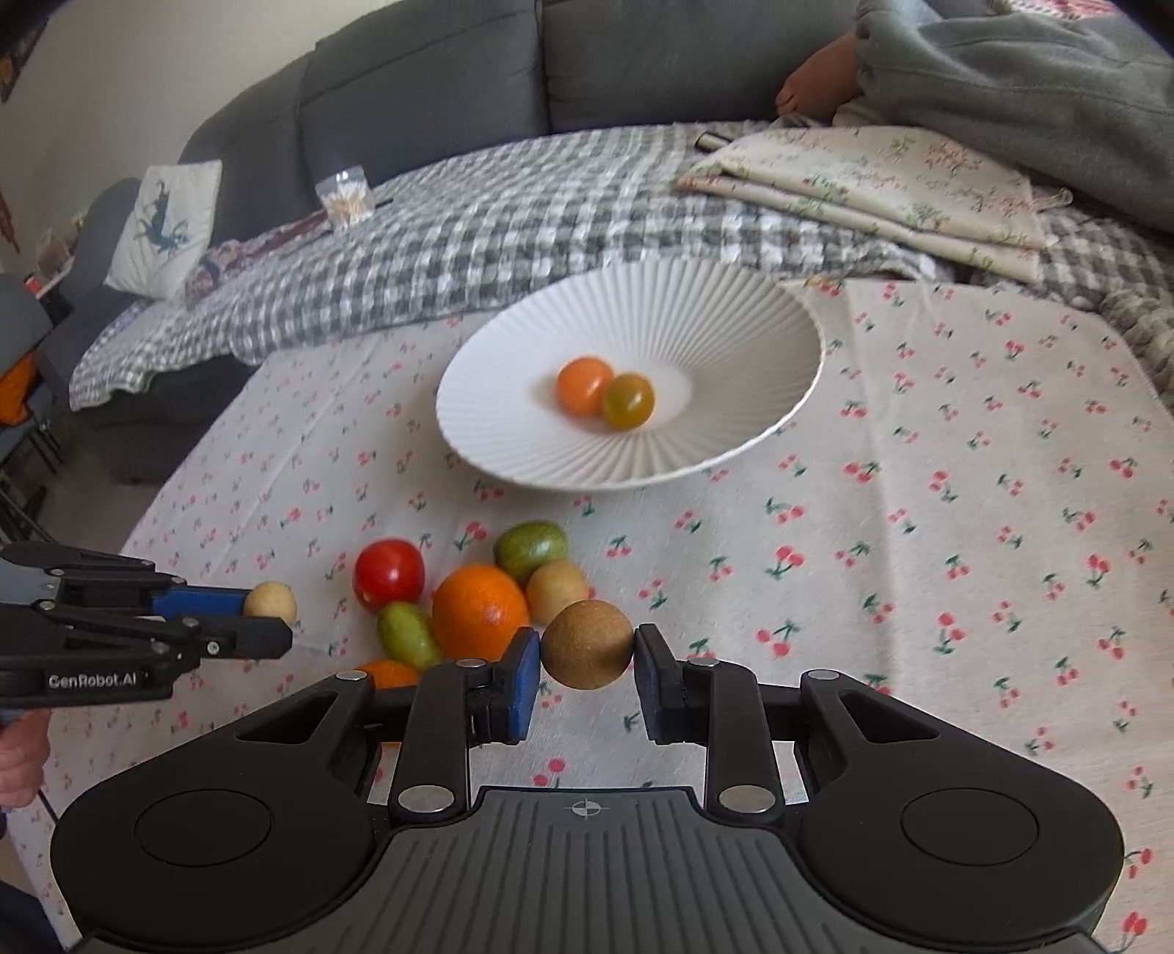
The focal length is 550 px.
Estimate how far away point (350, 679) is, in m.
0.087
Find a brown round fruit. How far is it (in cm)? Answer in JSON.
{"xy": [588, 644], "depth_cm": 13.1}
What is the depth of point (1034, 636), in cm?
16.2
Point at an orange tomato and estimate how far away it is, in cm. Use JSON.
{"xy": [582, 384], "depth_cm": 30.0}
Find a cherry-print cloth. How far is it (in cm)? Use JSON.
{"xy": [954, 514], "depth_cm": 21.3}
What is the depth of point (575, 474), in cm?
24.6
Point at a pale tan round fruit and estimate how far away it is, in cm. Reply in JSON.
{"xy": [269, 602], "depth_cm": 20.9}
